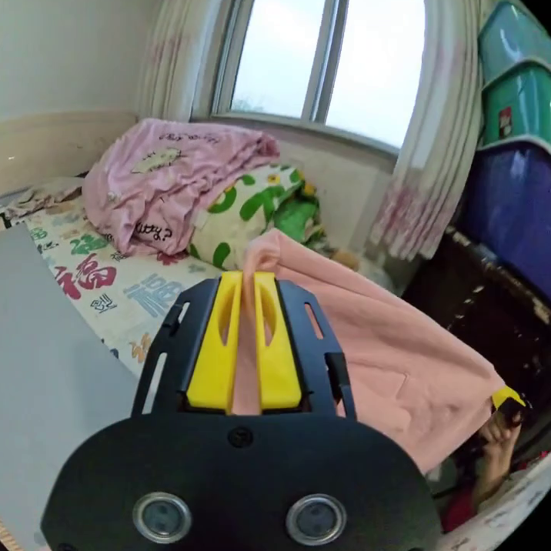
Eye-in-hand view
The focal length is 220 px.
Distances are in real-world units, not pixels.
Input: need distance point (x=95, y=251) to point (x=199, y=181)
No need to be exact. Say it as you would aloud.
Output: sixty-eight centimetres
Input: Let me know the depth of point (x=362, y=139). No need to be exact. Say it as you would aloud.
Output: one hundred thirty-nine centimetres
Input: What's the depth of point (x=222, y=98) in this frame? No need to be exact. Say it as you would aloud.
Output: one hundred eighty-nine centimetres
